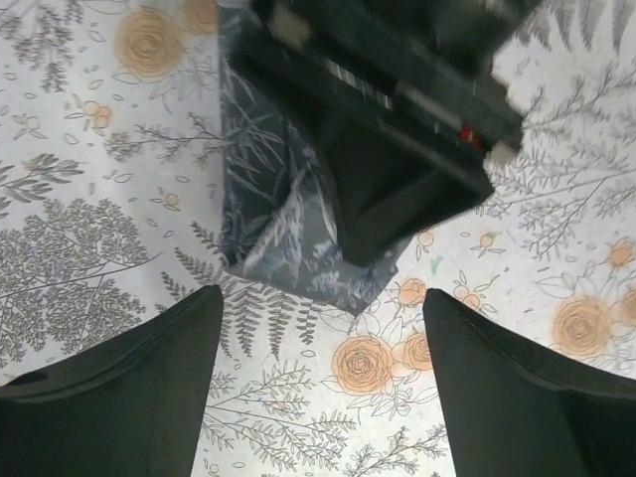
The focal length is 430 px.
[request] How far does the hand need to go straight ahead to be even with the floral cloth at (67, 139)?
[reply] 13 cm
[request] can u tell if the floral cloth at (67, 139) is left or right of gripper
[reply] left
